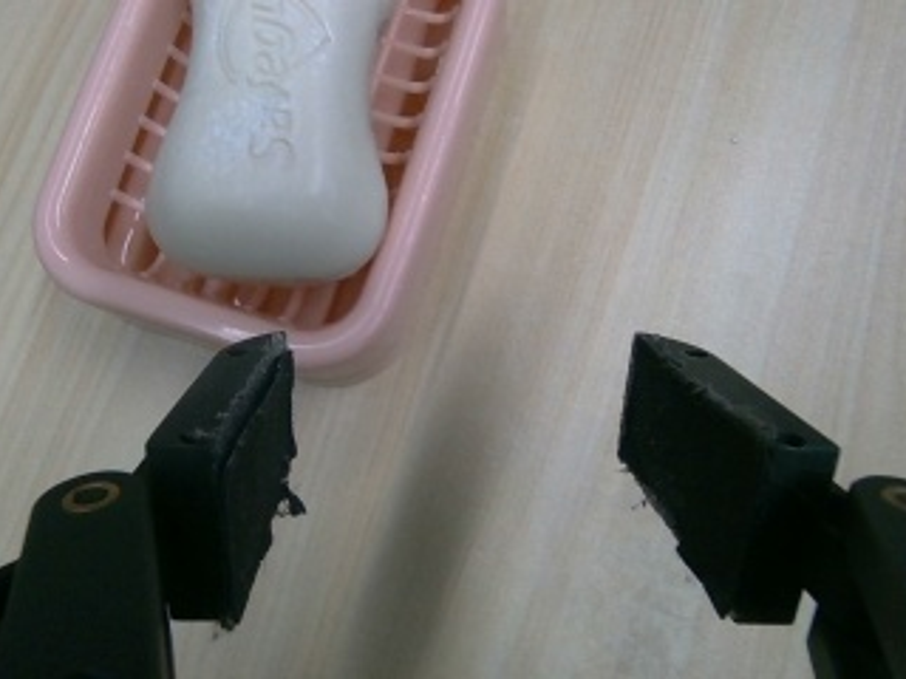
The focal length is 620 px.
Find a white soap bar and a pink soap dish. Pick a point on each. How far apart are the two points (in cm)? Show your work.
White soap bar: pixel (270, 193), depth ≈ 11.7 cm
Pink soap dish: pixel (358, 309), depth ≈ 12.9 cm
Offset across the image ≈ 2.7 cm
Depth offset = 12.9 - 11.7 = 1.2 cm
Distance = sqrt(offset across the image^2 + depth offset^2) = sqrt(2.7^2 + 1.2^2) = 3.0 cm
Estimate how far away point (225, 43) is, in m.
0.121
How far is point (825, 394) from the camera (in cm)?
15.4
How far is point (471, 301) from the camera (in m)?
0.161
